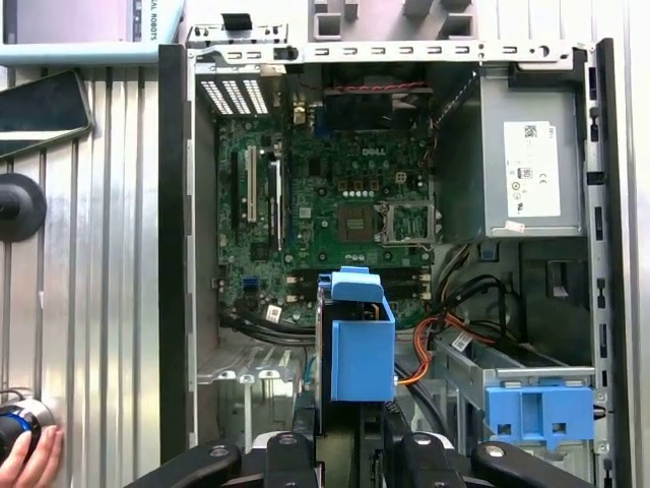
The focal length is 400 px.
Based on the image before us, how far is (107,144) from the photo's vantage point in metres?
0.485

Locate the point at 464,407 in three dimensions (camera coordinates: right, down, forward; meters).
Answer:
(0.125, 0.142, 0.359)

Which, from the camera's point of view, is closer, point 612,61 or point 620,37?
point 612,61

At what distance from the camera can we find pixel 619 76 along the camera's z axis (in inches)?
12.33

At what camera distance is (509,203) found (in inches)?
12.76

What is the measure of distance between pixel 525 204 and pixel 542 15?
319 millimetres

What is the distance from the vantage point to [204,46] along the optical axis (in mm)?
356

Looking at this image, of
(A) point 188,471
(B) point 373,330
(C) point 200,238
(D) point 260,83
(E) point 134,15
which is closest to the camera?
(A) point 188,471

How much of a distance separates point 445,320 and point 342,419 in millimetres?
311

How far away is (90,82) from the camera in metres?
0.487

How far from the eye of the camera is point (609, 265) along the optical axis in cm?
31.0

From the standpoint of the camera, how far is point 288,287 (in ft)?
1.507

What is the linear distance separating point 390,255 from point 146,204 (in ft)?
0.975

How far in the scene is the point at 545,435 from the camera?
306 mm

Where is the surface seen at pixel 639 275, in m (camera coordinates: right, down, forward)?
(0.377, 0.032, 0.477)

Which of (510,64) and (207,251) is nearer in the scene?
(510,64)

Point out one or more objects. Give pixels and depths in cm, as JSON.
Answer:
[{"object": "blue clip", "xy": [538, 411], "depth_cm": 31.1}, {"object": "disk", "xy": [508, 413], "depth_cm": 30.5}, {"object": "motherboard", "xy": [345, 203], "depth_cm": 46.6}]

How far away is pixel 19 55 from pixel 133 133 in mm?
147
